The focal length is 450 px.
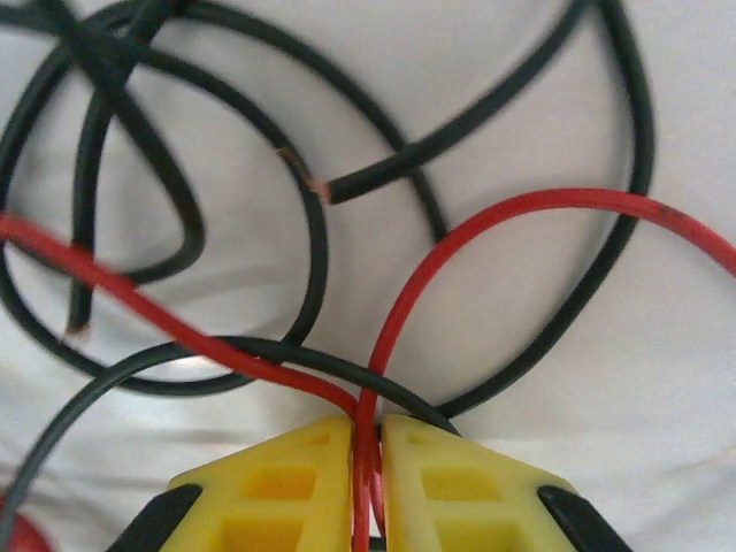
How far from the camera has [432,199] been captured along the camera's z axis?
0.245 ft

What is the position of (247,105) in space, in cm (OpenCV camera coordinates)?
(-1.8, -2.6, 6.9)

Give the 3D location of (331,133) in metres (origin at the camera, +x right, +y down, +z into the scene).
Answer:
(-0.005, -0.023, 0.073)

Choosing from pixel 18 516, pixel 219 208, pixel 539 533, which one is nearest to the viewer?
pixel 539 533

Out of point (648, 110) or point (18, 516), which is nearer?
point (648, 110)

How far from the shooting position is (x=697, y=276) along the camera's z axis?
80 millimetres

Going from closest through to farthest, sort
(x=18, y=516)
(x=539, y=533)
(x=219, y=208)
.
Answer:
1. (x=539, y=533)
2. (x=219, y=208)
3. (x=18, y=516)

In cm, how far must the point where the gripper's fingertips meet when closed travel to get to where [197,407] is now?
3.7

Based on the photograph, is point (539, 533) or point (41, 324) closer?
point (539, 533)

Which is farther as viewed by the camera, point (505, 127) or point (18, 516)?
point (18, 516)

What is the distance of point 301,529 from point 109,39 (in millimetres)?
72

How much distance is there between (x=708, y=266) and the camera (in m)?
0.079

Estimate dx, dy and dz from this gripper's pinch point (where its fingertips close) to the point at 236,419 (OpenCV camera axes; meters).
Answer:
(-0.028, -0.004, 0.000)

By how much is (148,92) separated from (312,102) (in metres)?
0.025

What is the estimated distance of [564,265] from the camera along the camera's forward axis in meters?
0.080

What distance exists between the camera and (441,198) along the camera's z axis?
76mm

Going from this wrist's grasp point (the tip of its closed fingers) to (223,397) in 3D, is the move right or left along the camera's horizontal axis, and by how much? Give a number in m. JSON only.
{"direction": "left", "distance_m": 0.030}

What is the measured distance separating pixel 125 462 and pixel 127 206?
6.0cm

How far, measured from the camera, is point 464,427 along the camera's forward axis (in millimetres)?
94

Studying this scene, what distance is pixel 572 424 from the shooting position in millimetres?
93

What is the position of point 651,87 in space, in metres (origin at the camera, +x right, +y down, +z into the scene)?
(0.044, -0.029, 0.069)

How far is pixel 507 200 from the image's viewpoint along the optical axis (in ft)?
0.247

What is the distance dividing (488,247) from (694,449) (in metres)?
0.065

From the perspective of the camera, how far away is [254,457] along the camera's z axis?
0.239 ft

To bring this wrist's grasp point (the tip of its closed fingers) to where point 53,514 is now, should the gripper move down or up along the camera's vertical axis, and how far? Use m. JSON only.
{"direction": "down", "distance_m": 0.024}

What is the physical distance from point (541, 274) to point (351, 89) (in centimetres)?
4.5

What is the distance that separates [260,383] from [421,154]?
53 millimetres
